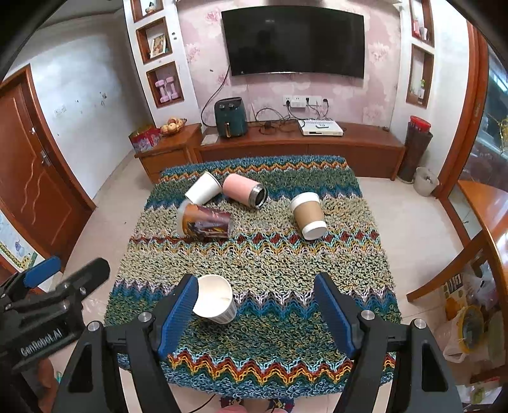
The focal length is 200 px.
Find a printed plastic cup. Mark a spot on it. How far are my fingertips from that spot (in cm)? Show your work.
Where the fingertips would meet: pixel (258, 278), depth ≈ 12.9 cm
Printed plastic cup: pixel (196, 221), depth ≈ 40.4 cm
Ahead = object depth - fingertip depth = 40.4 - 12.9 = 27.5 cm
Right of the fingertips ≈ -12.9 cm
Down from the fingertips ≈ -4.2 cm
Distance = √(ahead² + right² + down²) = √(27.5² + (-12.9)² + (-4.2)²) = 30.7 cm
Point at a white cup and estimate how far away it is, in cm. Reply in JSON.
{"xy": [216, 304], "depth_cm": 27.3}
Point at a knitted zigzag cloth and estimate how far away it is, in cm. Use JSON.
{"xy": [277, 349], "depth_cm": 28.7}
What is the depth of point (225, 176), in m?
0.593
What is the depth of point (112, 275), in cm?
114.7
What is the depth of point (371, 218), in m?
0.432
